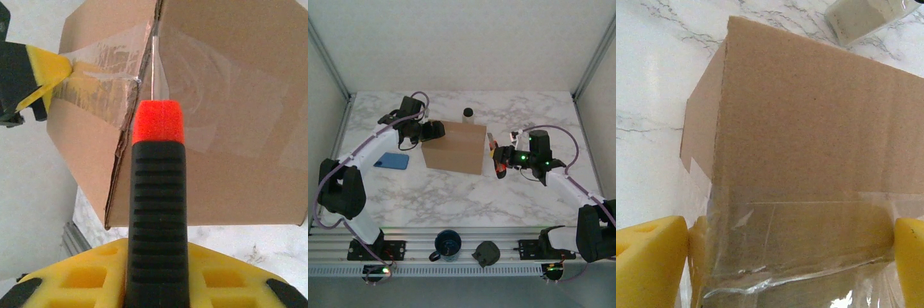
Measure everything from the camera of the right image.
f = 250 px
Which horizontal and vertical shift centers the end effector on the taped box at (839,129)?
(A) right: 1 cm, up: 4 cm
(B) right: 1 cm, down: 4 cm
A
